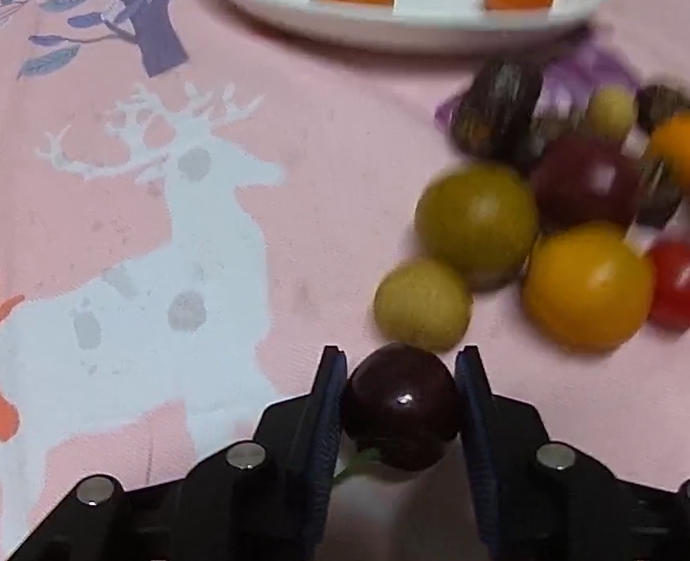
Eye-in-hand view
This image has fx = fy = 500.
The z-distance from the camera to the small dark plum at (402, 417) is 4 inches.
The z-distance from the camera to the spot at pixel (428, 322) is 5 inches.
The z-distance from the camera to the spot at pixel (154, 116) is 8 inches.
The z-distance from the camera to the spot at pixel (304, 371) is 6 inches.
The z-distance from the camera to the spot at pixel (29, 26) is 10 inches.
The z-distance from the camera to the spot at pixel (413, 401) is 4 inches.
